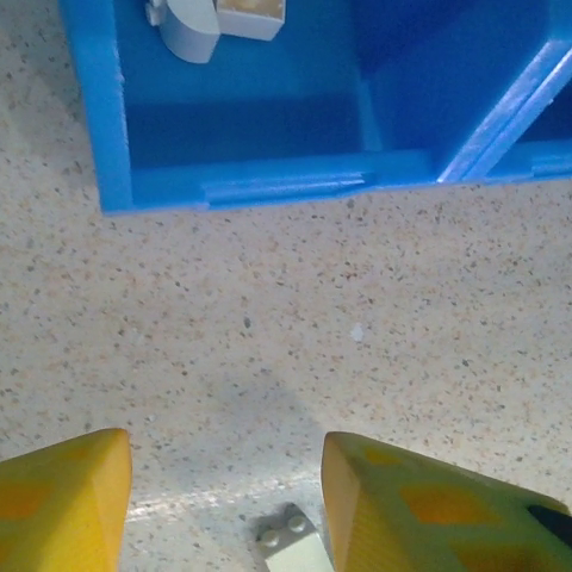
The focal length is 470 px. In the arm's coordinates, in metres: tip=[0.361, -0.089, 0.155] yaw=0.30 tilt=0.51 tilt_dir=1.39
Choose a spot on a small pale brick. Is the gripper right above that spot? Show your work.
Small pale brick: at (297, 552)
Going straight down, the gripper lands at: (157, 346)
Offset right in the image ≈ 0.069 m
Offset up in the image ≈ -0.107 m
Image right, in the arm's axes = (cos(yaw), sin(yaw)) = (cos(0.30), sin(0.30)) = (0.955, 0.296)
Image up, in the arm's axes = (-sin(yaw), cos(yaw)) = (-0.296, 0.955)
Move = offset right · image right + offset up · image up = 0.069 · (0.955, 0.296) + (-0.107) · (-0.296, 0.955) = (0.098, -0.082) m
Goal = tip + move = (0.361, -0.089) + (0.098, -0.082) = (0.459, -0.171) m
Distance to move = √(0.098² + (-0.082)²) = 0.128 m
Lined up (within 0.02 m)? 0.128 ≥ 0.02, so no
